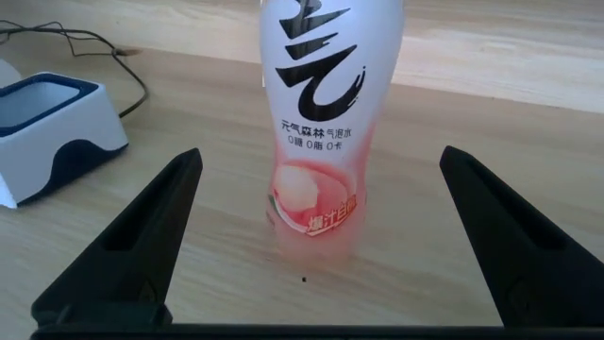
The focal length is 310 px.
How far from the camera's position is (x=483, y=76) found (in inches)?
17.62

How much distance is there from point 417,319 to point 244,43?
52.2 cm

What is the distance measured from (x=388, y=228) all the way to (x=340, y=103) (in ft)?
0.47

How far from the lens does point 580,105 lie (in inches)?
16.83

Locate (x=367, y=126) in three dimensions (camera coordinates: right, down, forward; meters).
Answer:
(0.032, -0.022, 0.151)

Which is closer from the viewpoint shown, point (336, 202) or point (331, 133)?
point (331, 133)

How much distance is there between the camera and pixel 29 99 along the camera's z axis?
279mm

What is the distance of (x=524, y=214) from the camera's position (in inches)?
3.34

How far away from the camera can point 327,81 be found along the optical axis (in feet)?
0.42

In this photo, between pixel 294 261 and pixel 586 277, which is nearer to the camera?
pixel 586 277

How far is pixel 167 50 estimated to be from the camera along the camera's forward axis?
625 millimetres

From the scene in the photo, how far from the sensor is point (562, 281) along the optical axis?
0.07 meters

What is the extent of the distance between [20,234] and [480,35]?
1.783 ft

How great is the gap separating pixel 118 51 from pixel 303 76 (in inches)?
25.16

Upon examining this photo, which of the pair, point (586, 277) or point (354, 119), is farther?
point (354, 119)

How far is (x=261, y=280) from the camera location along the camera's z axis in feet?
0.67

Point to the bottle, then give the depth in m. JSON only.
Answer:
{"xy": [319, 112], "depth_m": 0.138}

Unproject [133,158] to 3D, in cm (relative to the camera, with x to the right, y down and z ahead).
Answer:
(-17.0, -1.4, 31.3)
